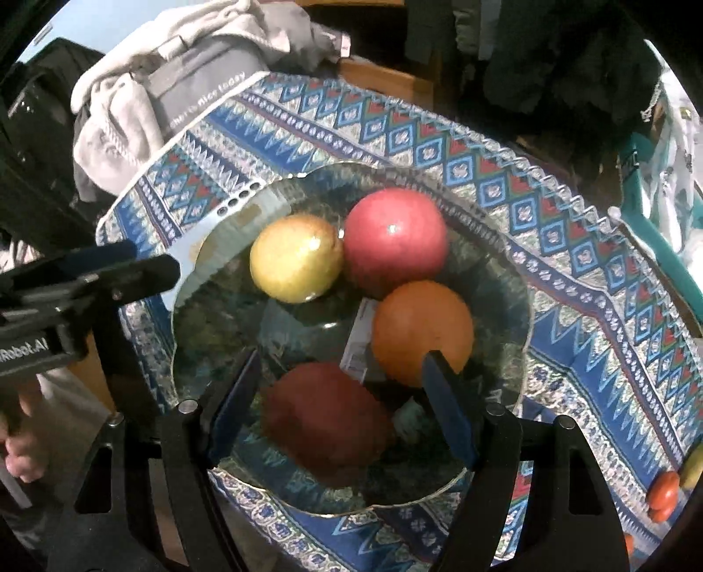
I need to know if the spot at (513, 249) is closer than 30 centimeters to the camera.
yes
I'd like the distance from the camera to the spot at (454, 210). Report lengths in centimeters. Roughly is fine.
17 centimeters
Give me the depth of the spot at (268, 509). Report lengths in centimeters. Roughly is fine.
14 centimeters
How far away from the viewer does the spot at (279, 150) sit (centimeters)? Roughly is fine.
29 centimeters
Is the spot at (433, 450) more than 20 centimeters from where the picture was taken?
no
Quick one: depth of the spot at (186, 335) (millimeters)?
178 millimeters
